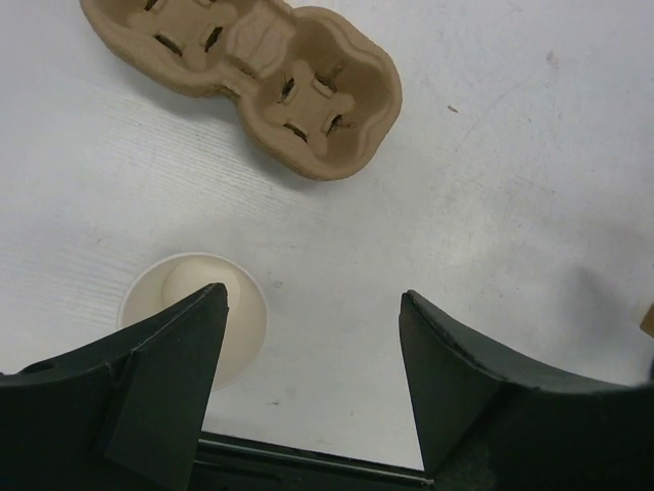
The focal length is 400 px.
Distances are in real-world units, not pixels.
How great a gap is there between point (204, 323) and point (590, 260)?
0.461 m

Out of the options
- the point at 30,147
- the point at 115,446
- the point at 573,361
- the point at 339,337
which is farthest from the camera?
the point at 573,361

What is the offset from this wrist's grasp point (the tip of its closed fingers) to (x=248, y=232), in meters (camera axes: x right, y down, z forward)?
(-0.058, -0.032, 0.187)

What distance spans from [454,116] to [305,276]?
0.682 ft

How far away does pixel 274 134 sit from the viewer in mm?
271

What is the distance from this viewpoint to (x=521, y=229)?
0.414 meters

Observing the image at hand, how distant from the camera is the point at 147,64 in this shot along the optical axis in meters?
0.246

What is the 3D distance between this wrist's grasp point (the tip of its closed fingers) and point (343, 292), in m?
0.217

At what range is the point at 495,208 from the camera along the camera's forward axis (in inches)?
15.83

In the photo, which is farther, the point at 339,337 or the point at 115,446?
the point at 339,337

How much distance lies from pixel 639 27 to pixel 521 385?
55.3 cm

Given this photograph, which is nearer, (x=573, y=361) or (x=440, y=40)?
(x=440, y=40)

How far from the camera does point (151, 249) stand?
316 millimetres

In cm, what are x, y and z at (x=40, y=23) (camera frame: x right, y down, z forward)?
(-20.1, -16.1, 28.1)

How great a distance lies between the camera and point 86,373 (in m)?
0.068

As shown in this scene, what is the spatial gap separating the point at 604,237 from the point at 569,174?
88mm

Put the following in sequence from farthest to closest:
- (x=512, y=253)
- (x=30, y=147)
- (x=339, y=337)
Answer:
(x=512, y=253), (x=339, y=337), (x=30, y=147)

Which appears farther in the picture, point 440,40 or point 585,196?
point 585,196

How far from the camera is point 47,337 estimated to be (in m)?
0.300

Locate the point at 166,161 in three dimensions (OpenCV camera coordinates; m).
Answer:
(-0.124, -0.070, 0.313)

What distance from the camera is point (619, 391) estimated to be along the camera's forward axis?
41mm

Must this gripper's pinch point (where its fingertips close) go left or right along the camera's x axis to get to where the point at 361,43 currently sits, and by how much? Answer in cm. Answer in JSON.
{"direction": "right", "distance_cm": 3.1}

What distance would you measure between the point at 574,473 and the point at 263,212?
0.306m

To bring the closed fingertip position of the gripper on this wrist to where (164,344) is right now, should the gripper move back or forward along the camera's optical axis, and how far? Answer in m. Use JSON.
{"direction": "back", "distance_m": 0.055}

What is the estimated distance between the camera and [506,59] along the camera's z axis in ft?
1.285

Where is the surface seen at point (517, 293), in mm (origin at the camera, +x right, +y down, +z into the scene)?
(202, 45, 419)

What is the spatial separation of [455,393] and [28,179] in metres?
0.328
